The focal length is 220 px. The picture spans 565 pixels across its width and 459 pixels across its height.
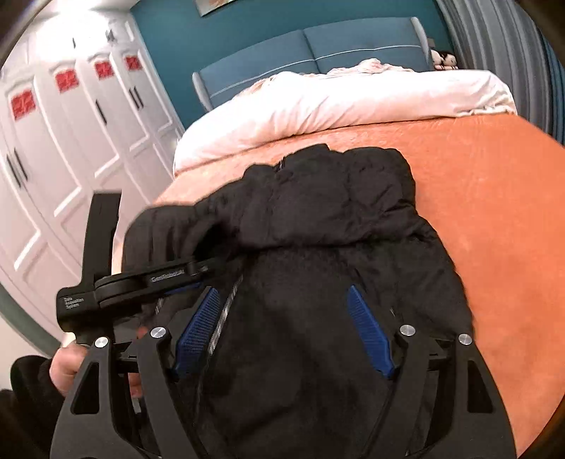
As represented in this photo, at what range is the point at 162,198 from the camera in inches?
34.25

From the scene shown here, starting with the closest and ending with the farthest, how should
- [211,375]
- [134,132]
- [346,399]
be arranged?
1. [346,399]
2. [211,375]
3. [134,132]

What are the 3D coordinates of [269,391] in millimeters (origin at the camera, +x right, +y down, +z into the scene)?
(-9, 136, 150)

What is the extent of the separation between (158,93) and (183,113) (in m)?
0.37

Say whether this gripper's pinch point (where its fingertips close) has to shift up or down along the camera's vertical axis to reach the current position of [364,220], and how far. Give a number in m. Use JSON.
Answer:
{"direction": "up", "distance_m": 0.050}

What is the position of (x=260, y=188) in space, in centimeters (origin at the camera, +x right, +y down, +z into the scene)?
(-3.2, -6.7, 33.5)

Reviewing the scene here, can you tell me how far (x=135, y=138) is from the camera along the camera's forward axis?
1.37 meters

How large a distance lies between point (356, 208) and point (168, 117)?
2202mm

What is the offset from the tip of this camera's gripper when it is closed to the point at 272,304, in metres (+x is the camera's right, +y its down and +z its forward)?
(-0.010, 0.044, 0.103)

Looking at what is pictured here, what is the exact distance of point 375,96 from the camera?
1.967 ft

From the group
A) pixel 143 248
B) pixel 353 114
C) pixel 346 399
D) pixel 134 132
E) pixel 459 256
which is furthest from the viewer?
pixel 134 132

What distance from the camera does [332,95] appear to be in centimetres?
65.8

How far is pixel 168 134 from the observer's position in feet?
5.71

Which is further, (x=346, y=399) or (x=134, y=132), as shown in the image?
(x=134, y=132)

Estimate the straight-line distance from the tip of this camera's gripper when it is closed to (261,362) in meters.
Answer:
0.10

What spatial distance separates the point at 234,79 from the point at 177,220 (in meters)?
1.66

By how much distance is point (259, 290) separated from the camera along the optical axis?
25.6cm

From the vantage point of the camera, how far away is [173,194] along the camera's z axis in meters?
0.85

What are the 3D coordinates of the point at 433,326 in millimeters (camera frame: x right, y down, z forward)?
(147, 92, 156)

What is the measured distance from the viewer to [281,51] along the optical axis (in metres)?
1.24

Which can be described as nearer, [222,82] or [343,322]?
[343,322]

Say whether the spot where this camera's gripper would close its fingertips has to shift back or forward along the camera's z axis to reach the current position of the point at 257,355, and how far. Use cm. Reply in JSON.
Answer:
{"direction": "forward", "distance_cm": 5.4}

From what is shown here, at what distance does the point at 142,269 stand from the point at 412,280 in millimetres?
256

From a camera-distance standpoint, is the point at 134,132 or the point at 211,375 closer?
the point at 211,375

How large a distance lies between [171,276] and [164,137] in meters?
2.05

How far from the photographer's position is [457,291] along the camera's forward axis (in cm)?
16.6

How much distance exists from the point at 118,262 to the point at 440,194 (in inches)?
34.48
